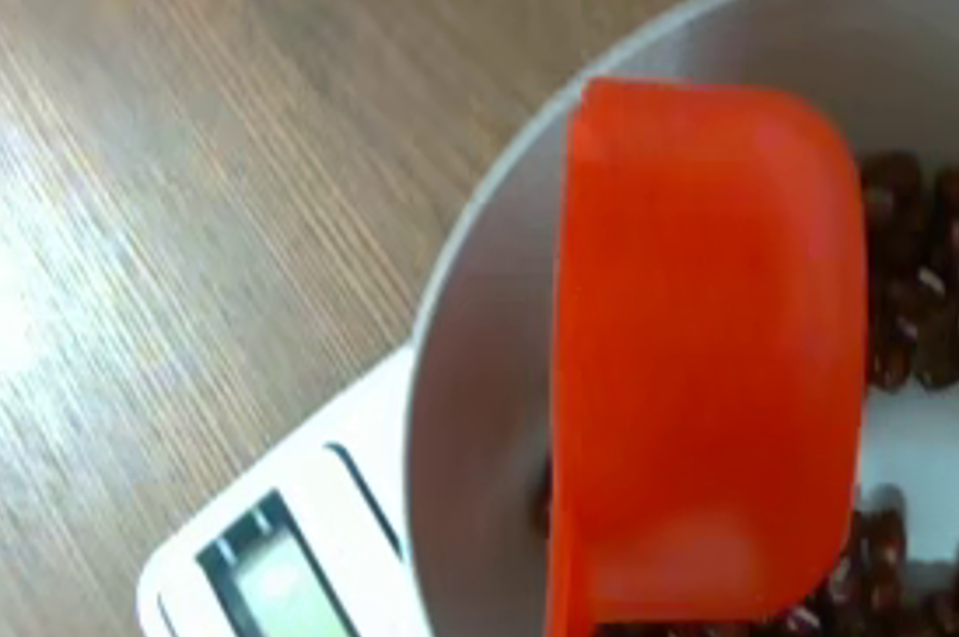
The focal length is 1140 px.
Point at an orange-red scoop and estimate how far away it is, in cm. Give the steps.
Location: (708, 344)
Endpoints: (555, 425), (859, 434)
Size in the image = sqrt((859 - 555)^2 + (434 - 425)^2) = 304 px
Physical size: about 2.9 cm
Distance from the camera = focal length * physical size / size in the image = 1140 * 2.9 / 304 = 10.9 cm
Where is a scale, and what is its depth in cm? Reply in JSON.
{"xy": [281, 614], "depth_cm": 22.0}
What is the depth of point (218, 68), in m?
0.271
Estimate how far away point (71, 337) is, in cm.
27.0
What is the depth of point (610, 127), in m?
0.111
